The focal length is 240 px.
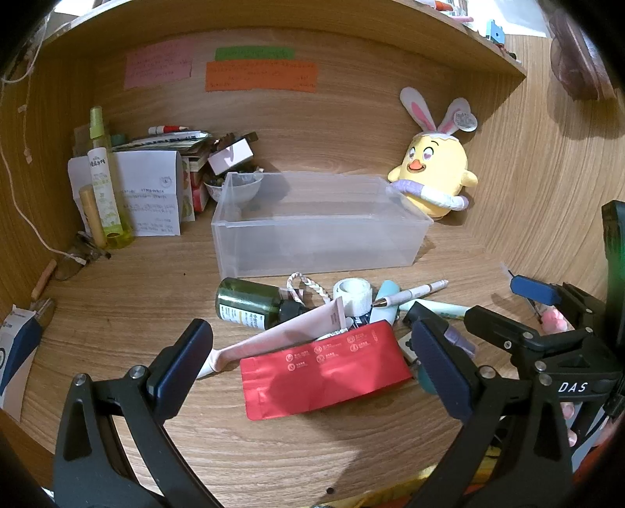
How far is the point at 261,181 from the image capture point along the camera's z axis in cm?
35.9

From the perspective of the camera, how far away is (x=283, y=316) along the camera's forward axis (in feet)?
0.652

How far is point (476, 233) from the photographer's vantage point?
0.417m

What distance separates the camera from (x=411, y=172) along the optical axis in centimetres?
42.0

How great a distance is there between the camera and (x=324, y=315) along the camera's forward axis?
0.633ft

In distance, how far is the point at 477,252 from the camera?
0.375m

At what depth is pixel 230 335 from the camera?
0.680 ft

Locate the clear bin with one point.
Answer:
[318,229]

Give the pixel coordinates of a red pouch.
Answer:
(324, 369)

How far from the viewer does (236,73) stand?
0.333m

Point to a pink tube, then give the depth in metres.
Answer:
(281, 334), 0.180 metres

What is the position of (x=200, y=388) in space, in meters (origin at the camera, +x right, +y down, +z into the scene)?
(-0.092, 0.110, 0.159)

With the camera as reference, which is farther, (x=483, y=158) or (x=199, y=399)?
(x=483, y=158)

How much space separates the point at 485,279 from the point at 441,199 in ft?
0.516

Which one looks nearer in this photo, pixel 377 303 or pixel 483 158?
pixel 377 303

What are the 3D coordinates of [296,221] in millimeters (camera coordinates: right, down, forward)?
(-16, -32, 237)

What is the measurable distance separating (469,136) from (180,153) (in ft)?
1.808

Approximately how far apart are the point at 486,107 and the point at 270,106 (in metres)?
0.433

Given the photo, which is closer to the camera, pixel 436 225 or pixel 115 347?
pixel 115 347

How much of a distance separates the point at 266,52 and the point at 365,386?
0.506 m
